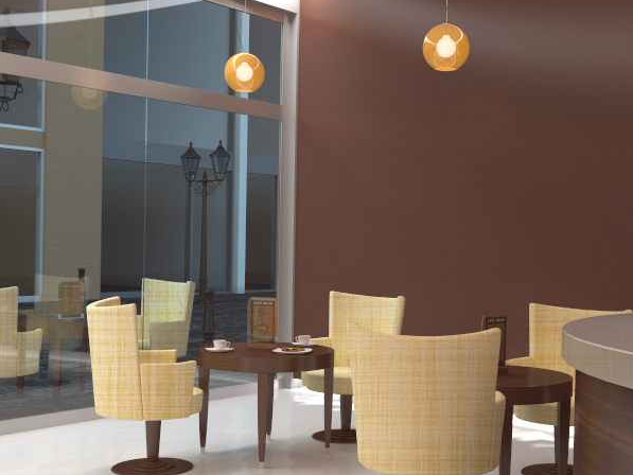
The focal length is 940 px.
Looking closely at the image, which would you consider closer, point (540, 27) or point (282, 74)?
point (540, 27)

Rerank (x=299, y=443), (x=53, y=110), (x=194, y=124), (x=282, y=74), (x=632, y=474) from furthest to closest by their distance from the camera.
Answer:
(x=282, y=74) > (x=194, y=124) > (x=53, y=110) > (x=299, y=443) > (x=632, y=474)

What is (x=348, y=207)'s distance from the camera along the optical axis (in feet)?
27.7

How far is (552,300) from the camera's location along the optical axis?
22.9 feet

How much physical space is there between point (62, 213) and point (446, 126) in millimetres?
3086

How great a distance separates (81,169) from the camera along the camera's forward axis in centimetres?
720

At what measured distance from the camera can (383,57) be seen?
26.9ft

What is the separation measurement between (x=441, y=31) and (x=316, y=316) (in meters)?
3.55

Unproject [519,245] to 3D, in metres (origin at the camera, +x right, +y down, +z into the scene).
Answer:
(1.57, 0.06, 7.21)

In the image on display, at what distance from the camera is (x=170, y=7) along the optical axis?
7821 millimetres

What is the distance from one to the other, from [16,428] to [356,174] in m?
3.48

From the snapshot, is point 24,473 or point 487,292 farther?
point 487,292

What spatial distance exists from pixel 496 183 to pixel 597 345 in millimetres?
4753

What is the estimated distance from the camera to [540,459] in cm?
596

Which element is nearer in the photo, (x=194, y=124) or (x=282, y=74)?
(x=194, y=124)

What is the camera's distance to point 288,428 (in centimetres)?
696

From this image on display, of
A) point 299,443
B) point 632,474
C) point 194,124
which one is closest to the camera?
point 632,474

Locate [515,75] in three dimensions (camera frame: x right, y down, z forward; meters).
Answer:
(1.56, -1.26, 7.26)

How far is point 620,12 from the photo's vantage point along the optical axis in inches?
258

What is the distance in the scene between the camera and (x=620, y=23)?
6564 mm

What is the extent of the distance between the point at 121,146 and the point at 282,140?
1807 millimetres

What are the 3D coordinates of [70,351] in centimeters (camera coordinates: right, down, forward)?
(-181, 85, 714)

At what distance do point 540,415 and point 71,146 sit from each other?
3946mm
